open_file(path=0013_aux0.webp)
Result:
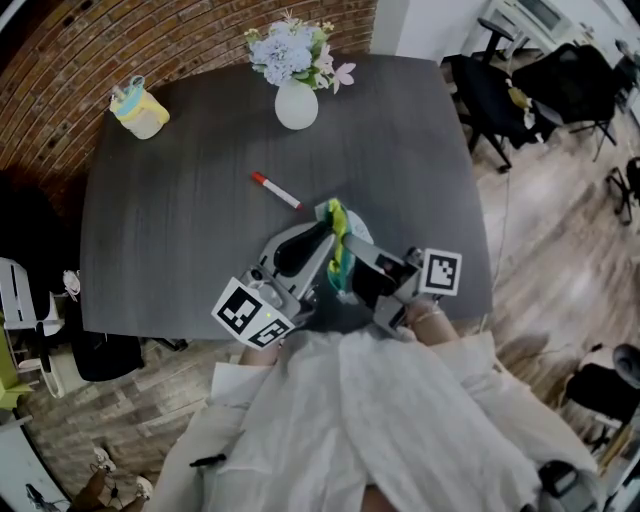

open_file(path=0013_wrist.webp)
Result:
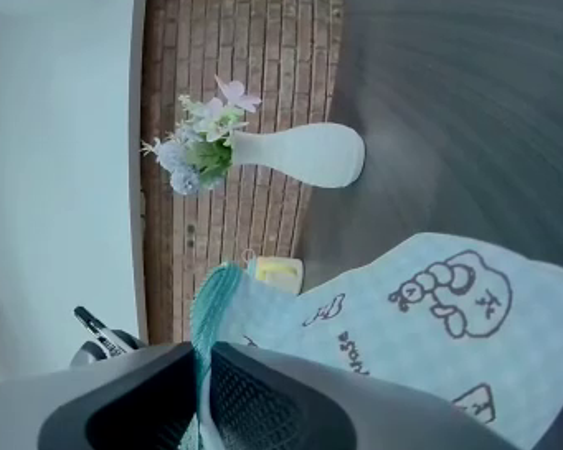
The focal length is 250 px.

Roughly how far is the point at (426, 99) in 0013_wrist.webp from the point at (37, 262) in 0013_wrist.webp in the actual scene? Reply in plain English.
I get 1670 mm.
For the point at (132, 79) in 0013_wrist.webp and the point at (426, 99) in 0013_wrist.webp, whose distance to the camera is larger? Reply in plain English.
My answer is the point at (132, 79) in 0013_wrist.webp.
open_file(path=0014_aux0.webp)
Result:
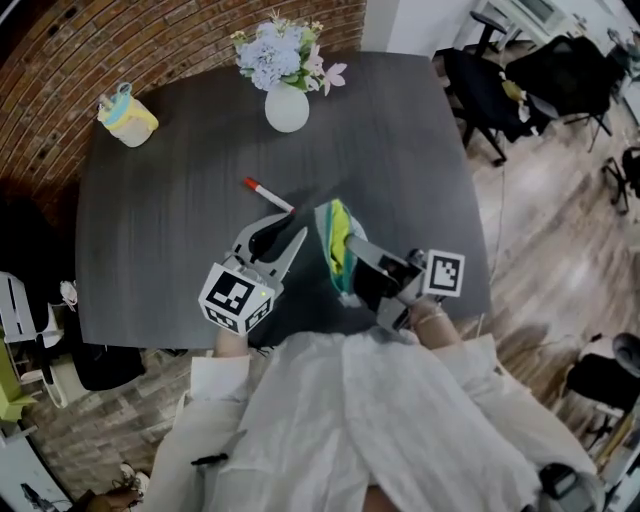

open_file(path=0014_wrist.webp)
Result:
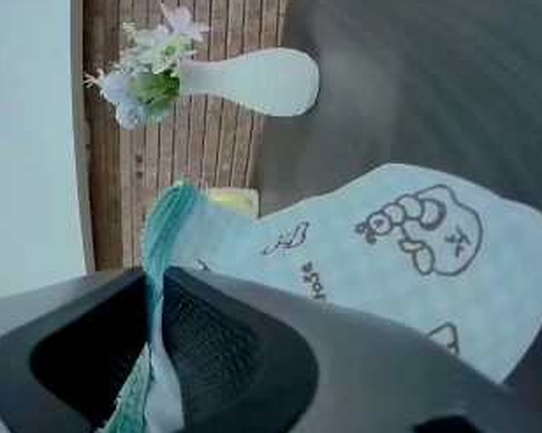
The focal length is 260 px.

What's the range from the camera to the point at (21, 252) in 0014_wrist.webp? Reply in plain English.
Depth: 1000 mm.
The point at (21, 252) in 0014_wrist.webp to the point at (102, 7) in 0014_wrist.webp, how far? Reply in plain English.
Looks like 1283 mm.
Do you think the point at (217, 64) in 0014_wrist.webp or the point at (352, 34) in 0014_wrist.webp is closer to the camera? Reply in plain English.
The point at (352, 34) in 0014_wrist.webp is closer to the camera.
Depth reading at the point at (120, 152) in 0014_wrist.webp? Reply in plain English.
It's about 948 mm away.
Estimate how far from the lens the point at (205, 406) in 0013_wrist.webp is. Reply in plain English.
I'd estimate 96 mm.
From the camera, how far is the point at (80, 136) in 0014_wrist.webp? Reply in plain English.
The camera is 807 mm from the point at (80, 136) in 0014_wrist.webp.
